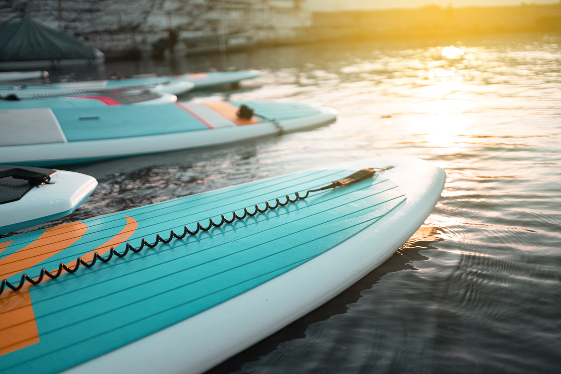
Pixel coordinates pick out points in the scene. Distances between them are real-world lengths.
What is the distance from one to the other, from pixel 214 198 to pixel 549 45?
73.1 ft

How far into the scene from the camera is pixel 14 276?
7.00 feet

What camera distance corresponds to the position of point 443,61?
16938 mm

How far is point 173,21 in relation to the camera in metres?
29.5

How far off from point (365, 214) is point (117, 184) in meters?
3.31

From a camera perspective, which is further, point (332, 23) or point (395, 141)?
point (332, 23)

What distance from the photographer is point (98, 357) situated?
1684 millimetres

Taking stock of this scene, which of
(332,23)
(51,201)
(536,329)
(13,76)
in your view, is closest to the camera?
(536,329)

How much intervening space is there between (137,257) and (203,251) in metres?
0.38

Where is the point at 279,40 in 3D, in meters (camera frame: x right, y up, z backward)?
(-0.11, 14.79, -40.12)

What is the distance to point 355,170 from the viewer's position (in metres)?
3.63

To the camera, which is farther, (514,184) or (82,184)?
(514,184)

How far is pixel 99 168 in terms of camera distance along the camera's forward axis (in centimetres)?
537

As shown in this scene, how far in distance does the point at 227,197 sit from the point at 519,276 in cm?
215

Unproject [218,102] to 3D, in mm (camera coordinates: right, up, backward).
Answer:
(-1153, 1562, -7336)

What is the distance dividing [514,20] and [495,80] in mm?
37816

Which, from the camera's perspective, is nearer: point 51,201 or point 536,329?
point 536,329

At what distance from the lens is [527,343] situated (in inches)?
82.7

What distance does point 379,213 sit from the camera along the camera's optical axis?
112 inches

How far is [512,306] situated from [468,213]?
1.30 m

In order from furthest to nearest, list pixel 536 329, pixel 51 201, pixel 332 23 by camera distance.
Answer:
pixel 332 23 → pixel 51 201 → pixel 536 329

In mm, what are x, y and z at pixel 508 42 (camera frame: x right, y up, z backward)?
(14293, 9062, -24875)

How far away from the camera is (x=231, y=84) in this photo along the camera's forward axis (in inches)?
495
